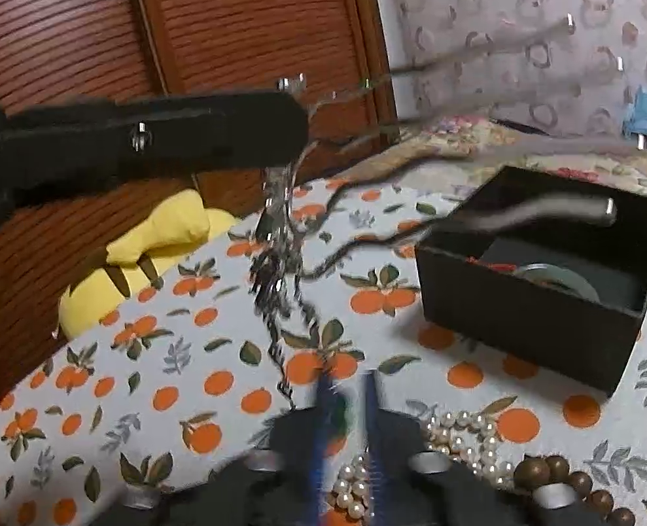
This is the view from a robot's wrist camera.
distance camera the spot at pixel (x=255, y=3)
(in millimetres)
897 mm

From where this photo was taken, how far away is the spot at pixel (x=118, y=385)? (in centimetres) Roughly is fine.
26 cm

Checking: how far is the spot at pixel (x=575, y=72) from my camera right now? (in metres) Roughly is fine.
1.52 m

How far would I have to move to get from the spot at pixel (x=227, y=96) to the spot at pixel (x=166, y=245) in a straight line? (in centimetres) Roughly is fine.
63 cm

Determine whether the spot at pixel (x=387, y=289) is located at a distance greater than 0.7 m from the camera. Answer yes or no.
No

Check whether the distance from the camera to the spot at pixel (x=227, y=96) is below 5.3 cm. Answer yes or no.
No

